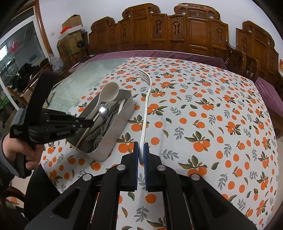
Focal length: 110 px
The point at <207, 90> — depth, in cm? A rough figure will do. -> 34 cm
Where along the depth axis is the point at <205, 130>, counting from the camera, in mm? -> 247 mm
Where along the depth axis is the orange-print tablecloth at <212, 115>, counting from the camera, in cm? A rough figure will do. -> 27 cm
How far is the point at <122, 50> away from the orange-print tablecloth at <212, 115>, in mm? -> 1506 mm
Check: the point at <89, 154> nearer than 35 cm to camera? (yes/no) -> yes
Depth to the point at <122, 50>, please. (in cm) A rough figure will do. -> 132 cm
